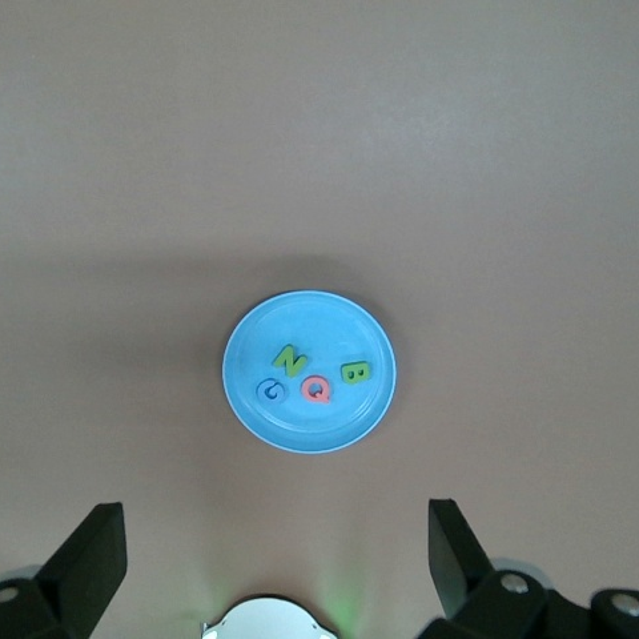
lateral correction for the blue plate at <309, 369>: Right.
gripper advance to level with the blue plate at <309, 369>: 43.9 centimeters.
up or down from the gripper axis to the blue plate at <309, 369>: Down.
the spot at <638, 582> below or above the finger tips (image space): Below.
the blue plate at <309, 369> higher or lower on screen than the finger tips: Higher.
